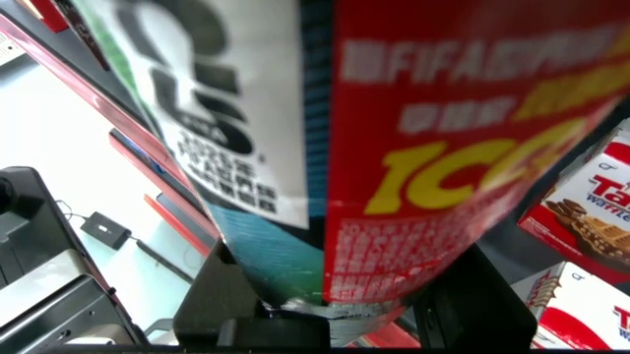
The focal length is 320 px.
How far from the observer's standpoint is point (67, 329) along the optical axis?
0.354 meters

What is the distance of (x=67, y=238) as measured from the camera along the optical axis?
0.404 meters

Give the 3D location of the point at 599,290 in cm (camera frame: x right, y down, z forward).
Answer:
(13.7, 5.4, 15.1)

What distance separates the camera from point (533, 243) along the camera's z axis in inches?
10.87

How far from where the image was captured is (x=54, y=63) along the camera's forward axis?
1.666 ft

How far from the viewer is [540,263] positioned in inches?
10.46

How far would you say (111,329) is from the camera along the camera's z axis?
354 millimetres

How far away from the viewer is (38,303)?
35.3 centimetres

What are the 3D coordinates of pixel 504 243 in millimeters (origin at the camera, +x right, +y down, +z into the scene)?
(169, 58, 281)

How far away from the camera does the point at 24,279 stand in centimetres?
36.6

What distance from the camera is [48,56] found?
0.510 m
